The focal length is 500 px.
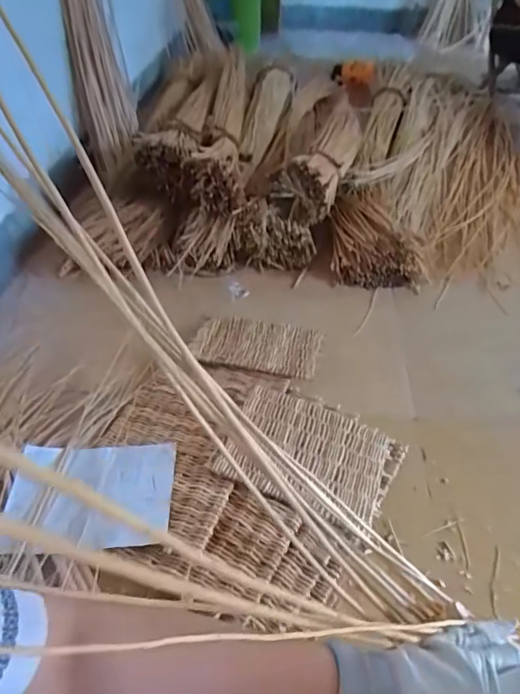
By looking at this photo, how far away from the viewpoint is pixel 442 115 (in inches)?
96.52

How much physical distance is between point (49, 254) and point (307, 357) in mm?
831

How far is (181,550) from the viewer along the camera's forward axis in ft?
2.88

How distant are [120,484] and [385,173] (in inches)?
58.12

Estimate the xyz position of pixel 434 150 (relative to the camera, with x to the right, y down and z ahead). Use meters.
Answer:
(0.782, -0.882, 2.240)

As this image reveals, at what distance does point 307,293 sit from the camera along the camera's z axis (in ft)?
5.10

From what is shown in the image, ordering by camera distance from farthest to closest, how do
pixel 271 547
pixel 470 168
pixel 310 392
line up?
pixel 470 168 > pixel 310 392 > pixel 271 547

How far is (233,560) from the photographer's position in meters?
0.89

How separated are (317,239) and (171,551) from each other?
1134 mm

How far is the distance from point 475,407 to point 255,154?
56.88 inches

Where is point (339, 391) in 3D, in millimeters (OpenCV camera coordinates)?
(193, 109, 1208)

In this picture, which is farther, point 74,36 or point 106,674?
point 74,36

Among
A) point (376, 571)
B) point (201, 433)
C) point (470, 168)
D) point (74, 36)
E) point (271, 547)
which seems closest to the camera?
point (376, 571)

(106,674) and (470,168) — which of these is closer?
(106,674)

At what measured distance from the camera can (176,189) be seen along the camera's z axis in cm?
160.1

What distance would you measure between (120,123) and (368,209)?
0.96m

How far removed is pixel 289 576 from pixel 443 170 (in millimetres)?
1844

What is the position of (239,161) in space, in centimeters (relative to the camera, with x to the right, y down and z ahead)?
(-6.7, -60.5, 162.9)

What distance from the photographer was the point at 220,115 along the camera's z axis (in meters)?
2.39

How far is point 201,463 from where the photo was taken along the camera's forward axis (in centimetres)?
100.4

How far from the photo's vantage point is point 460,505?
1042mm

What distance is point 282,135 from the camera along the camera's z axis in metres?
2.17

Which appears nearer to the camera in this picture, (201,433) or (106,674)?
(106,674)
